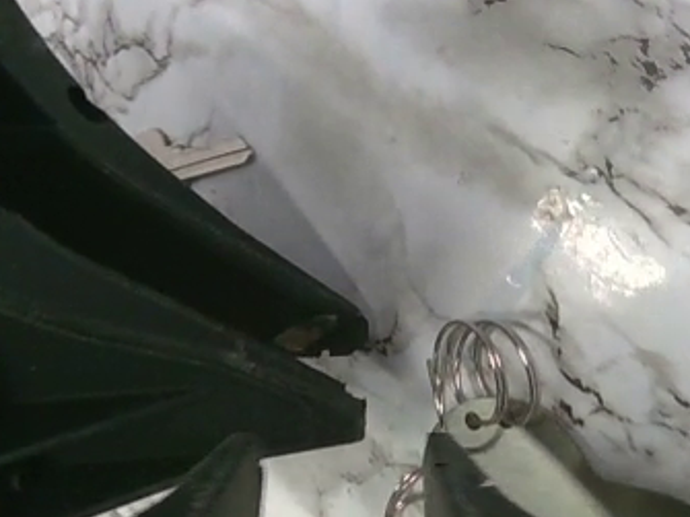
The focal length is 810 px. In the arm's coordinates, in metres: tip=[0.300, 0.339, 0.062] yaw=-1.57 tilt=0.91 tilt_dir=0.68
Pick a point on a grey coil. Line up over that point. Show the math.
Grey coil: pixel (472, 365)
Where the gripper would land: (473, 396)
Offset right in the image ≈ 0.000 m
Offset up in the image ≈ 0.007 m
Image right, in the arm's axes = (cos(yaw), sin(yaw)) = (cos(-1.57), sin(-1.57)) = (0.001, -1.000)
Image up, in the arm's axes = (-sin(yaw), cos(yaw)) = (1.000, 0.001)
Move = offset right × image right + offset up × image up = 0.000 × (0.001, -1.000) + 0.007 × (1.000, 0.001) = (0.007, 0.000) m
Target = tip + move = (0.300, 0.339) + (0.007, 0.000) = (0.307, 0.339) m
Length of the move = √(0.007² + 0.000²) = 0.007 m
Lined up to begin with (within 0.02 m)? 0.007 < 0.02, so yes
